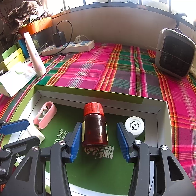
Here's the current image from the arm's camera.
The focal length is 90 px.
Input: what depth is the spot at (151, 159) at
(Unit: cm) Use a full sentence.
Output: The range from the camera to the spot at (151, 159) is 6 cm.
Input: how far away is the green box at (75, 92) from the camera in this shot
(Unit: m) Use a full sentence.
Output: Measured from the camera, the green box at (75, 92) is 0.14 m away.
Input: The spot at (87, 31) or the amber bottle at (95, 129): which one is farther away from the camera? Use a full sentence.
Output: Of the two, the spot at (87, 31) and the amber bottle at (95, 129), the farther is the spot at (87, 31).
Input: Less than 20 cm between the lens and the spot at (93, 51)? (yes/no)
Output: No.
